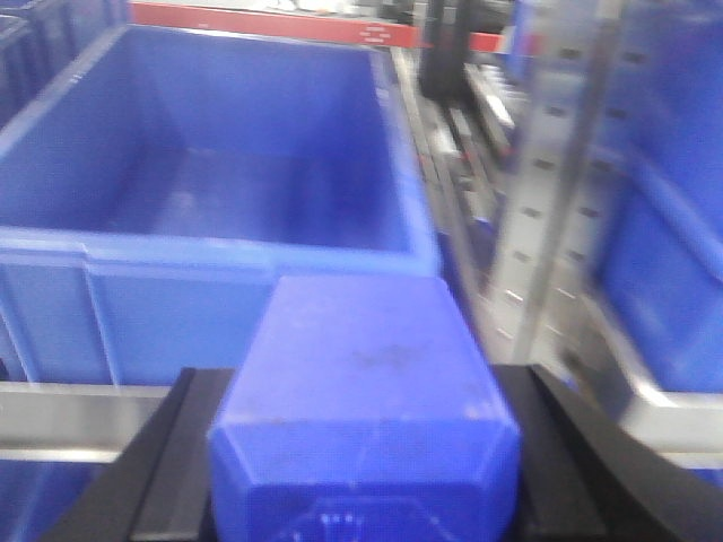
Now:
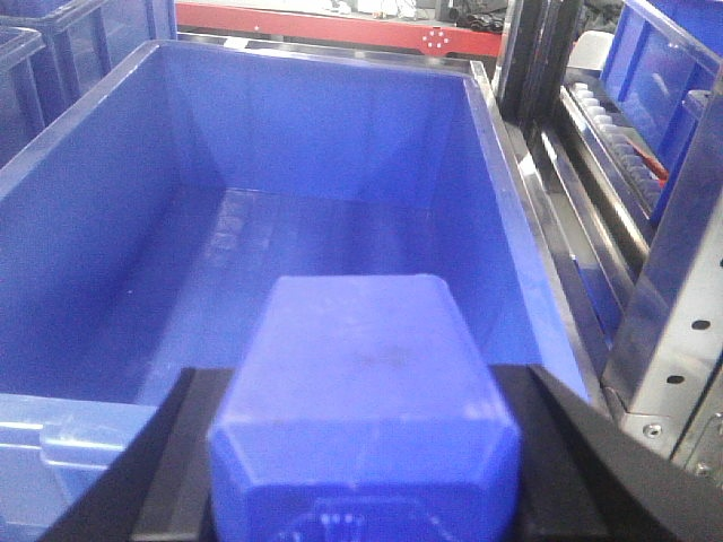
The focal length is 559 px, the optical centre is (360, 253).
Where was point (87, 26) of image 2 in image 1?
[58, 16]
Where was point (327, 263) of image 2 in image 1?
[270, 202]
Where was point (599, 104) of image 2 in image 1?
[507, 82]
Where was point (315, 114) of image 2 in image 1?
[257, 84]
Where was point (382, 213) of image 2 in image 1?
[316, 166]
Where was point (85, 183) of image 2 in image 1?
[76, 131]
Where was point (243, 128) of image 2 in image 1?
[197, 97]
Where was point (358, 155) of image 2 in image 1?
[294, 118]
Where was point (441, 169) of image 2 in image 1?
[362, 129]
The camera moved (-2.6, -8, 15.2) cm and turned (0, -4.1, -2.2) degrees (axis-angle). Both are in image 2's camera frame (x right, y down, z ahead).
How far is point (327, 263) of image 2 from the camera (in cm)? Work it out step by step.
Match in image 1: (270, 202)
Lens distortion: small
Without the rotation = (270, 202) rotated by (0, 4.1, 2.2) degrees = (313, 200)
Shift in y = 200 - 263 = -63 px
Pixels from centre = 200 - 253 = -53 px
Depth = (focal length * move down - pixels from centre * move ahead) / shift = (559 * (-8) - (-53) * 15.2) / (-63) = (-4472 - (-805.6)) / (-63) = -3666.4 / (-63) = 58.2 cm
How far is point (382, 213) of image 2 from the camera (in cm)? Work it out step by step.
Match in image 1: (316, 166)
Lens distortion: small
Without the rotation = (316, 166) rotated by (0, 4.1, 2.2) degrees = (359, 165)
Shift in y = 165 - 213 = -48 px
Pixels from centre = 165 - 253 = -88 px
Depth = (focal length * move down - pixels from centre * move ahead) / shift = (559 * (-8) - (-88) * 15.2) / (-48) = (-4472 - (-1337.6)) / (-48) = -3134.4 / (-48) = 65.3 cm
